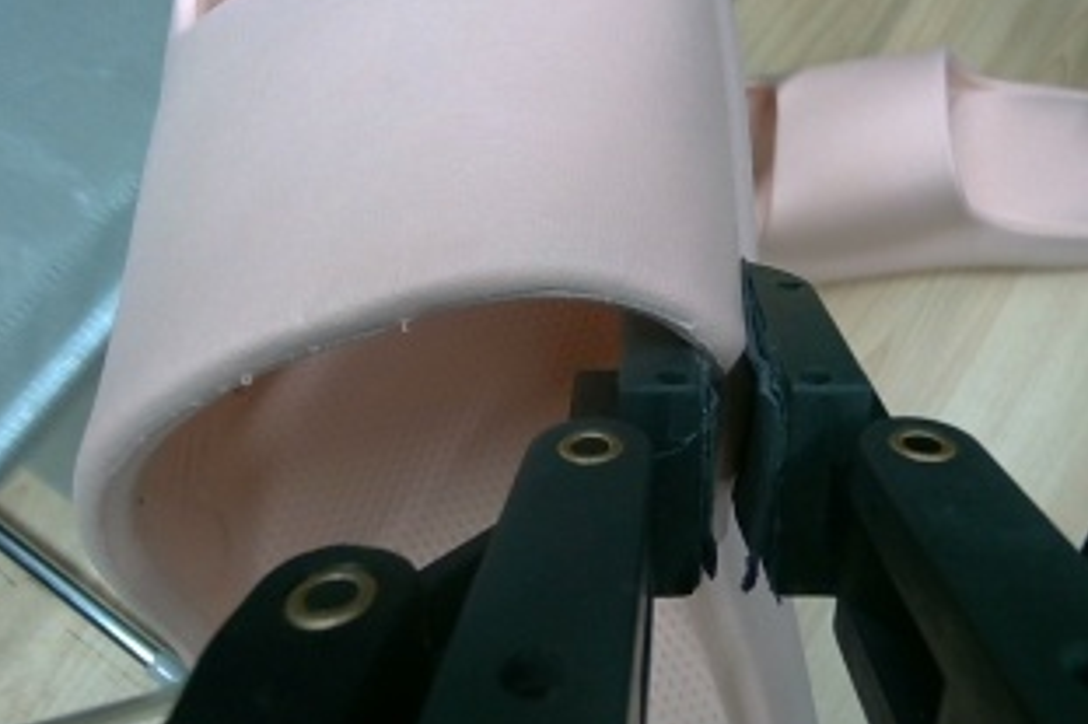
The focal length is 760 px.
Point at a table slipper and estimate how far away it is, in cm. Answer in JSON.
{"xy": [932, 166], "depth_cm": 30.5}
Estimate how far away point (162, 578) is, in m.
0.121
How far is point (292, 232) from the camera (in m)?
0.096
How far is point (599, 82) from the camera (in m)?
0.108
